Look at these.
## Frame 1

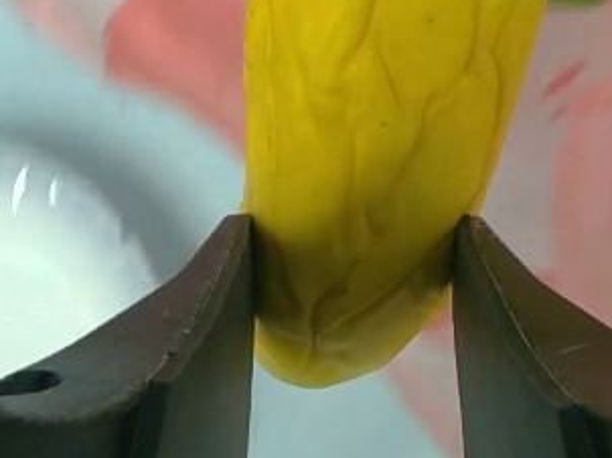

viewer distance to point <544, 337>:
9.0 centimeters.
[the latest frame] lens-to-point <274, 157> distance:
13.8 centimeters.
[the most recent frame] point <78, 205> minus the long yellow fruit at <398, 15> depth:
20.6 centimeters.
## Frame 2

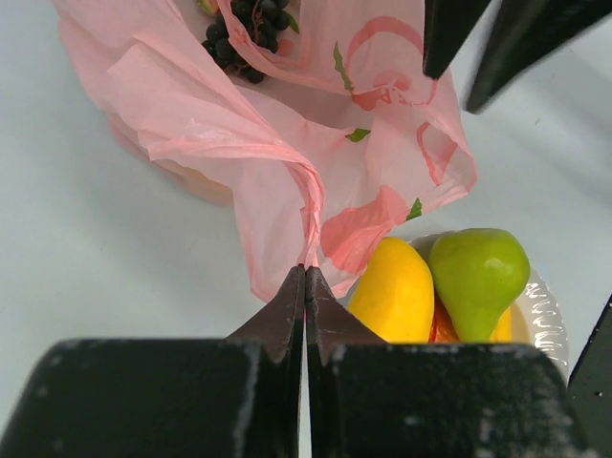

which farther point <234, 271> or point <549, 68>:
Point <549, 68>.
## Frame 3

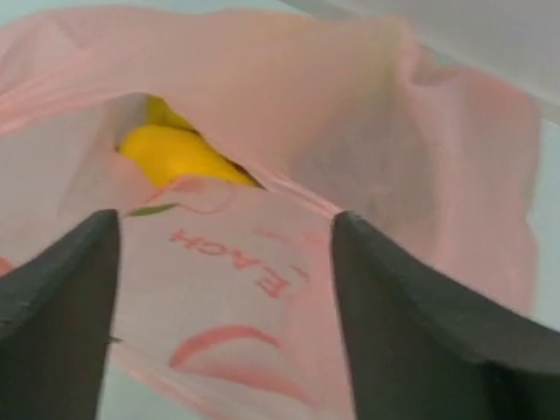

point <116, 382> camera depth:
44.5 centimeters.
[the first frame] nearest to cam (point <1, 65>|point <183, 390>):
Point <183, 390>.
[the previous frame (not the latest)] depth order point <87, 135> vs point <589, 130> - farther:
Point <589, 130>.
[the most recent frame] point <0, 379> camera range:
7.6 centimeters.
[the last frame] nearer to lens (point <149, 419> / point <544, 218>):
Point <149, 419>.
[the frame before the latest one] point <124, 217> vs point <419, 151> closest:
Point <419, 151>.
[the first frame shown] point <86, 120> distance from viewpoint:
35.0 centimeters.
